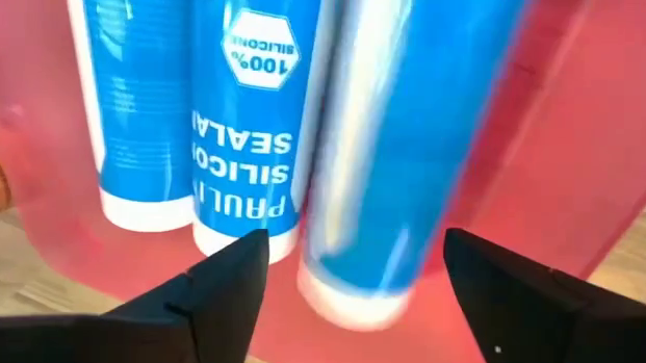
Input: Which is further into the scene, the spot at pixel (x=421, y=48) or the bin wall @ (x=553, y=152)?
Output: the bin wall @ (x=553, y=152)
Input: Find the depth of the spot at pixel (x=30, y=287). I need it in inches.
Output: 12.1 inches
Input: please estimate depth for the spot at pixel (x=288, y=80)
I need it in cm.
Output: 10.1 centimetres
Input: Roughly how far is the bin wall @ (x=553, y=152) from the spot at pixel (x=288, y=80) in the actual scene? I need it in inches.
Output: 3.9 inches
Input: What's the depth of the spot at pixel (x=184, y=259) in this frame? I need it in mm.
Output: 218 millimetres
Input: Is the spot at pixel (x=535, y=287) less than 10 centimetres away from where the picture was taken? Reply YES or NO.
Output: YES
